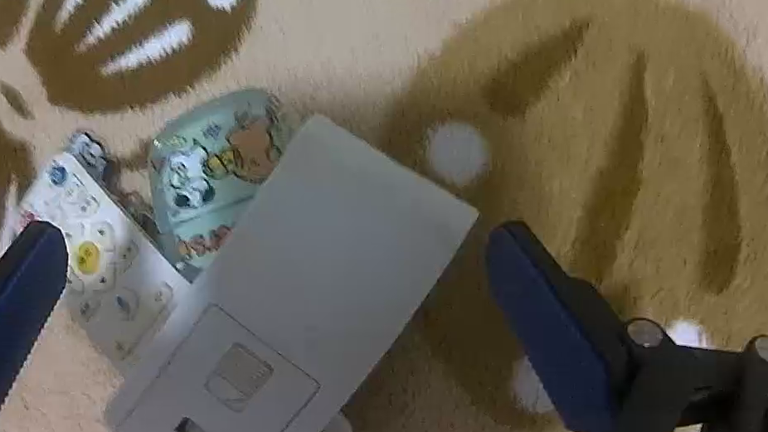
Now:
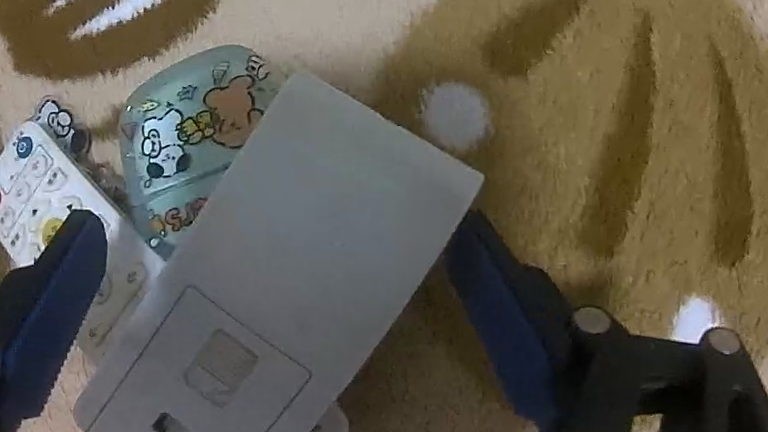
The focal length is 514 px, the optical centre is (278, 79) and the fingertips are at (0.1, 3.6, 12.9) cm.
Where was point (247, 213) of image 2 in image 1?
[264, 240]
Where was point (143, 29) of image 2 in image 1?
[170, 67]
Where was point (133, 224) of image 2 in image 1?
[159, 248]
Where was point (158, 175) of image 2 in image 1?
[185, 205]
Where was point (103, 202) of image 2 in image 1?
[132, 228]
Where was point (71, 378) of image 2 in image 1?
[96, 388]
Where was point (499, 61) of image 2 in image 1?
[499, 101]
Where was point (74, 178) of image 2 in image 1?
[105, 205]
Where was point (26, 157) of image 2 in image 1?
[60, 185]
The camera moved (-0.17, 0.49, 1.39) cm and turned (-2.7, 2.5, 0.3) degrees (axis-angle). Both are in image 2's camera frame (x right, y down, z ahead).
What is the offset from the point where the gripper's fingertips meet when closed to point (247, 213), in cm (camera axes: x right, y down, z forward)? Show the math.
In image 1: (264, 240)
Lens distortion: small
Corrected for the turn = (264, 240) rotated by (2.7, -2.5, -0.3) degrees = (243, 214)
Shift in x = 243 - 247 = -4 px, too small to triangulate
Depth ≈ 10.7 cm
Right of the camera = (x - centre x) × depth / focal length = (247 - 278) × 10.7 / 514 = -0.6 cm
Down from the camera = (y - centre y) × depth / focal length = (213 - 79) × 10.7 / 514 = 2.8 cm
Offset = (right, down, depth) - fingertips = (-0.6, 2.8, 10.7) - (0.1, 3.6, 12.9) = (-0.7, -0.8, -2.2) cm
If I closed now, would that point be between the fingertips? maybe
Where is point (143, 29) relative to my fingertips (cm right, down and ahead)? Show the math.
In image 1: (170, 67)
Lens distortion: too large to triangulate
Depth ≈ 18.3 cm
Right of the camera = (x - centre x) × depth / focal length = (143 - 278) × 18.3 / 514 = -4.8 cm
Down from the camera = (y - centre y) × depth / focal length = (29 - 79) × 18.3 / 514 = -1.8 cm
Offset = (right, down, depth) - fingertips = (-4.8, -1.8, 18.3) - (0.1, 3.6, 12.9) = (-4.9, -5.4, 5.4) cm
If I closed now, would that point be between the fingertips? no
